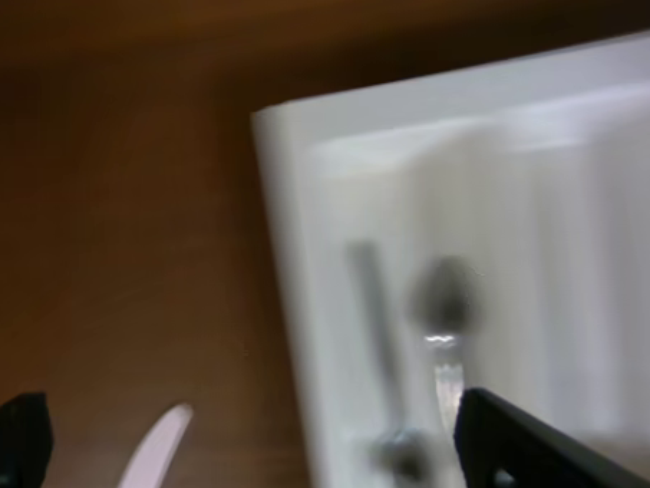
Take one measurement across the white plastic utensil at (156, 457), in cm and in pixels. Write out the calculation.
Physical size: about 2.1 cm
Opposite edges: (137, 449), (168, 463)
Size in the image = sqrt((168 - 137)^2 + (463 - 449)^2) = 34 px
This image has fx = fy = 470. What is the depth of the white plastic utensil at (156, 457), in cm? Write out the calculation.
Distance from the camera = focal length * physical size / size in the image = 470 * 2.1 / 34 = 29.0 cm
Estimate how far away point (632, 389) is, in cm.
22.7
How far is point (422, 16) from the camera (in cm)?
24.0
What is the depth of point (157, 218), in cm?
27.2
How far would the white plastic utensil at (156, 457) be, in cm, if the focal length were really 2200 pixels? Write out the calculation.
Distance from the camera = focal length * physical size / size in the image = 2200 * 2.1 / 34 = 135.9 cm
